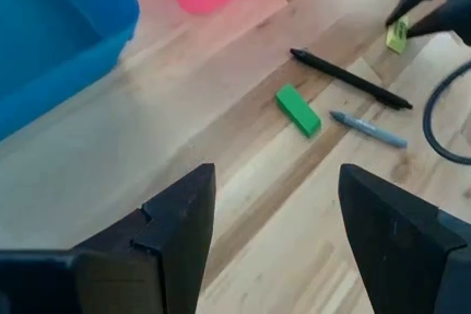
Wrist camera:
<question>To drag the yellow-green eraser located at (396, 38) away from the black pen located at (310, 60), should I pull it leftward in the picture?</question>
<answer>no</answer>
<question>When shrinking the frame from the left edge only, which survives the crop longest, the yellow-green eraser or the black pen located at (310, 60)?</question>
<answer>the yellow-green eraser</answer>
